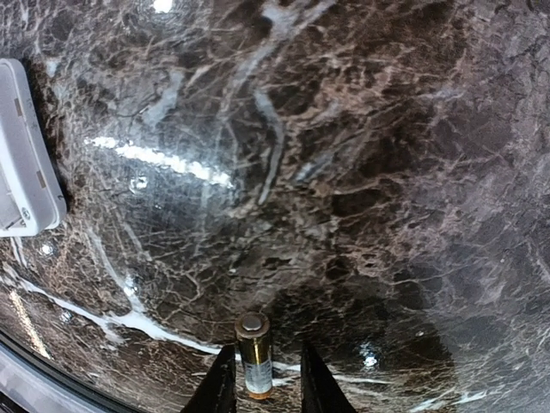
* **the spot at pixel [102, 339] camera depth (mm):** 115
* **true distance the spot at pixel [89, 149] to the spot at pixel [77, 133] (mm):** 6
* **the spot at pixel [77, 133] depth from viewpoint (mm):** 67
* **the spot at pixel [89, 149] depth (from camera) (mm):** 69
